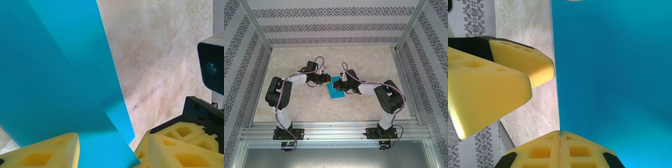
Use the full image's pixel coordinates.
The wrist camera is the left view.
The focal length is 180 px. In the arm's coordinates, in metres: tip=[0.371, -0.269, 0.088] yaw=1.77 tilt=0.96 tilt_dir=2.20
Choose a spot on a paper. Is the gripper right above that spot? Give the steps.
Paper: at (29, 56)
Going straight down, the gripper lands at: (101, 137)
Gap right in the picture ≈ -0.032 m
Gap up in the picture ≈ 0.044 m
Picture right, in the arm's axes = (cos(yaw), sin(yaw)) = (cos(1.77), sin(1.77)) = (-0.198, 0.980)
Picture up, in the arm's axes = (-sin(yaw), cos(yaw)) = (-0.980, -0.198)
Move = gap right · picture right + gap up · picture up = -0.032 · (-0.198, 0.980) + 0.044 · (-0.980, -0.198) = (-0.037, -0.040) m
New position = tip + move = (0.371, -0.269) + (-0.037, -0.040) = (0.334, -0.309) m
Distance to move = √((-0.037)² + (-0.040)²) = 0.054 m
Lined up (within 0.02 m)? 0.054 ≥ 0.02, so no
